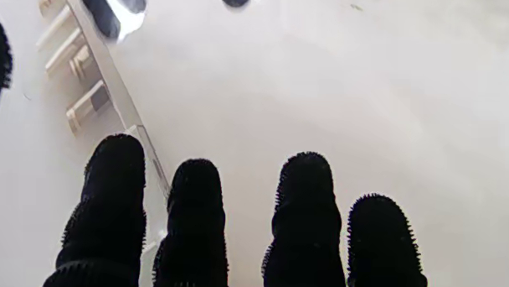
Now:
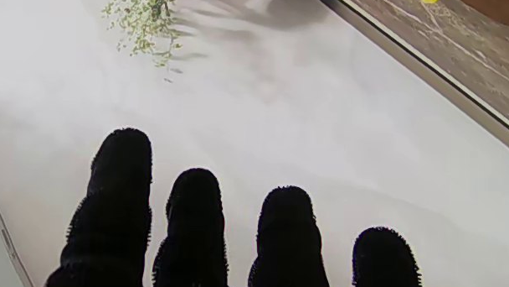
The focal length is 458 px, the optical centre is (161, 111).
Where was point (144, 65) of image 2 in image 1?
out of view
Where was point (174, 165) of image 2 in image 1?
[359, 111]
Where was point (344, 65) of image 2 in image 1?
out of view
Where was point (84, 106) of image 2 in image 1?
[247, 34]
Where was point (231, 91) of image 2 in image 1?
[448, 23]
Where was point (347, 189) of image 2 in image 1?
out of view
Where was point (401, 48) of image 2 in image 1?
out of view
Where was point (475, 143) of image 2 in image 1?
out of view
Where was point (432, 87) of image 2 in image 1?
out of view
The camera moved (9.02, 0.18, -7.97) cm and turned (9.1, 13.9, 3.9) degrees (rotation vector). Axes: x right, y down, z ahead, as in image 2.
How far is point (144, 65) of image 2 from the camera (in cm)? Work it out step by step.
Match in image 1: out of view, so can't triangulate
Depth by eye: about 79.6 cm
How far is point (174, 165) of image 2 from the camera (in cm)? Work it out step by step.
Match in image 1: (359, 111)
Lens distortion: small
With the camera's turn undone = (359, 111) rotated by (-9.1, -13.9, -3.9) degrees = (241, 173)
Parallax in x = 241 - 174 = 67 px
Pixels from centre = 241 - 161 = 80 px
Depth = (focal length * move right - pixels from centre * move ahead) / parallax = (458 * 9.02 - 80 * (-7.97)) / 67 = (4131.16 - (-637.6)) / 67 = 4768.76 / 67 = 71.2 cm
